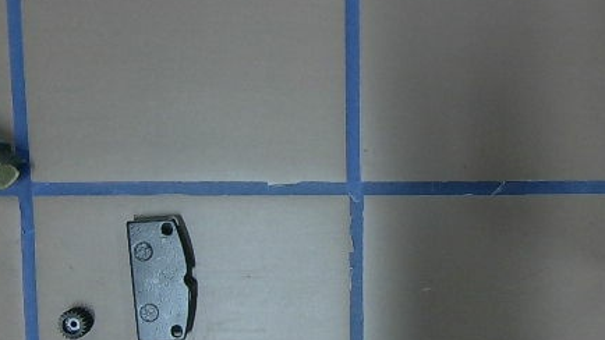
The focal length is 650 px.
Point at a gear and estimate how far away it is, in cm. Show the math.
Location: (75, 322)
Edges: (59, 328), (92, 317)
Size in pixels = √((92 - 59)² + (328 - 317)²) = 35 px
Real size ≈ 2.4 cm
Depth = focal length × real size / size in pixels = 650 × 2.4 / 35 = 44.6 cm
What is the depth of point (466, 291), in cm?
47.1
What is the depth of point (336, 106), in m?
0.460
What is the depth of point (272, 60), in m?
0.457
